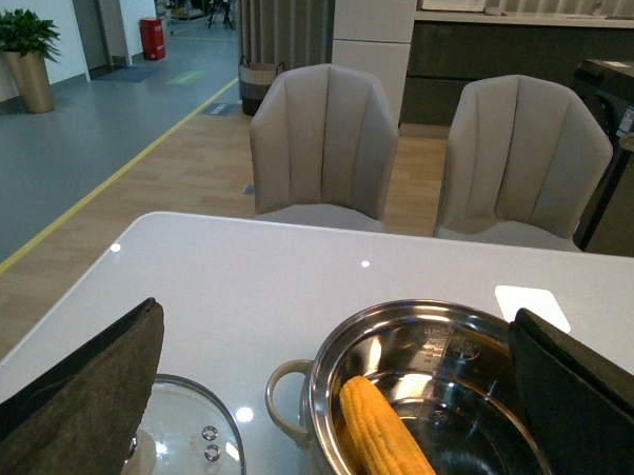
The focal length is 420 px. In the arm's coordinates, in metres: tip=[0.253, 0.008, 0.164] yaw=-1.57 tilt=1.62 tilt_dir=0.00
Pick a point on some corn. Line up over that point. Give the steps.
Corn: pixel (381, 428)
Going straight down, the gripper lands: below the picture
Offset right in the picture ≈ 0.064 m
Offset up in the picture ≈ 0.141 m
Picture right, in the arm's axes = (cos(yaw), sin(yaw)) = (cos(-1.57), sin(-1.57)) = (0.001, -1.000)
Picture up, in the arm's axes = (-sin(yaw), cos(yaw)) = (1.000, 0.001)
Move = offset right · picture right + offset up · picture up = 0.064 · (0.001, -1.000) + 0.141 · (1.000, 0.001) = (0.141, -0.064) m
New position = tip + move = (0.253, 0.008) + (0.141, -0.064) = (0.394, -0.056) m
Length of the move = √(0.141² + (-0.064)²) = 0.155 m
Lined up before moving (within 0.02 m)? 0.155 ≥ 0.02, so no
